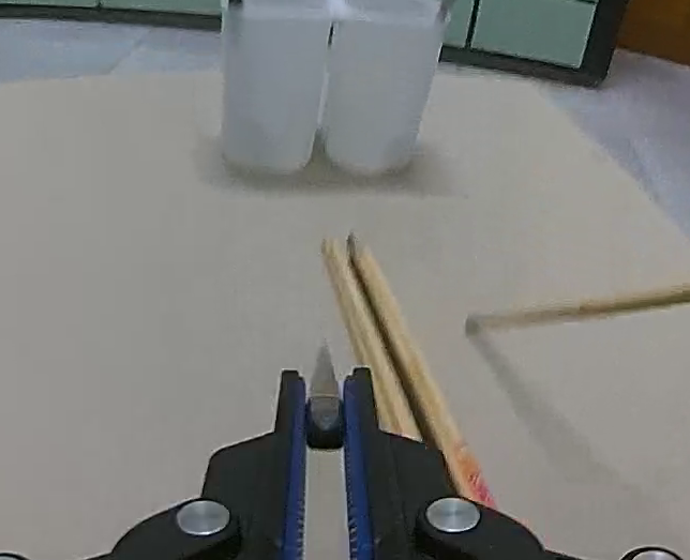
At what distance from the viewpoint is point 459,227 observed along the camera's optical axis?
440mm

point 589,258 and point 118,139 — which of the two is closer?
point 589,258

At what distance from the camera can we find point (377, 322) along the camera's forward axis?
0.36m

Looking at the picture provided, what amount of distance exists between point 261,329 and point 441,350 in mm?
98

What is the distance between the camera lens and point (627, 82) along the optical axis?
2097mm

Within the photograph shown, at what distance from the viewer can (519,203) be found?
0.47 meters

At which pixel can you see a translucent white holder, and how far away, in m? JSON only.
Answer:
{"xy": [328, 80], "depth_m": 0.427}

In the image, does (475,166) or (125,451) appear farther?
(475,166)

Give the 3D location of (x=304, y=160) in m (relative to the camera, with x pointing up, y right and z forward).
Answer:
(0.086, -0.029, 0.469)

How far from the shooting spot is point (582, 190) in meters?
0.50

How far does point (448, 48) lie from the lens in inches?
76.50

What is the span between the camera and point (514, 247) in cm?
43.2

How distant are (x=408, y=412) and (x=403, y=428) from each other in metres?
0.02

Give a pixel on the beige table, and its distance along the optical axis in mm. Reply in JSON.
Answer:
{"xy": [66, 303], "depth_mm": 340}

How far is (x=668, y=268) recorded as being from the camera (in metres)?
0.44

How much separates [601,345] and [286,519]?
32.6 centimetres

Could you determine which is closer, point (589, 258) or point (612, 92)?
point (589, 258)

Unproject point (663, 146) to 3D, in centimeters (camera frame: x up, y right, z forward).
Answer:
(37.5, 94.1, 174.4)

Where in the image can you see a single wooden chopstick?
(656,300)

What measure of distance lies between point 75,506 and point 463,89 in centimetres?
51.1

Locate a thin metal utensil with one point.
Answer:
(323, 367)
